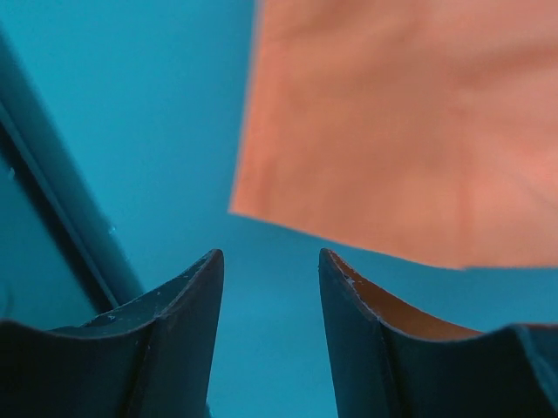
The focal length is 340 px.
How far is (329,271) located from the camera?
4.96 inches

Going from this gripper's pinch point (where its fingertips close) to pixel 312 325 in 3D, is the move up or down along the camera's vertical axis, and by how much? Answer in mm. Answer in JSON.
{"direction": "down", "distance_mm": 58}

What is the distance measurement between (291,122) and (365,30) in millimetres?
58

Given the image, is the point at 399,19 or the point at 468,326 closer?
the point at 399,19

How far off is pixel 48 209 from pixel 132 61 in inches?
4.44

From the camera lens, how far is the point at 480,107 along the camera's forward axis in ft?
0.59

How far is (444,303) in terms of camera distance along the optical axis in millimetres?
222

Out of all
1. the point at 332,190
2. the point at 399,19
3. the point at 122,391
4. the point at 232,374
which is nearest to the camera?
the point at 122,391

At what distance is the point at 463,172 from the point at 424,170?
22 mm

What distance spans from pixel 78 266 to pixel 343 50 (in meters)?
0.22

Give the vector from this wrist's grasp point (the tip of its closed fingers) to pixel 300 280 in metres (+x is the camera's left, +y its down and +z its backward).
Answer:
(-0.018, 0.025, -0.074)

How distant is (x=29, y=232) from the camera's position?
220 millimetres

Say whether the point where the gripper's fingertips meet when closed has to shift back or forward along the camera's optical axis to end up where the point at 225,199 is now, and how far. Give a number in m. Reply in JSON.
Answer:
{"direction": "forward", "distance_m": 0.058}

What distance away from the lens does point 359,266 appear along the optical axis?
0.22 metres

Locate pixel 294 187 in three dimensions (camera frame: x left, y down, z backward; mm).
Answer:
(-9, -14, -201)

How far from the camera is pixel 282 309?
9.14 inches

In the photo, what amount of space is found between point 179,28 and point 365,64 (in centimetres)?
9.8

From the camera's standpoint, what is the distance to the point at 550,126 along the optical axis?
0.592ft

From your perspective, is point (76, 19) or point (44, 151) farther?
point (44, 151)

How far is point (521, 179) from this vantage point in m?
0.19

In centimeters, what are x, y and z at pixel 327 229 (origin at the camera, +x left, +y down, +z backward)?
(-3.0, 1.1, -20.9)

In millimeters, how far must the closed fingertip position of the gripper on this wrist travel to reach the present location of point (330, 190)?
69

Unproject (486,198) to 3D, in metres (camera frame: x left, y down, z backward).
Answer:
(-0.120, -0.008, -0.197)

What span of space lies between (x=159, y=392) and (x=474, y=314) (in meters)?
0.22

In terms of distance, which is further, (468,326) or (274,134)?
(468,326)

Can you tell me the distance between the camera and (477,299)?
220 millimetres

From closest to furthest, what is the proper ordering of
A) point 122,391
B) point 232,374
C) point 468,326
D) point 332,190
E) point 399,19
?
point 122,391, point 399,19, point 332,190, point 468,326, point 232,374
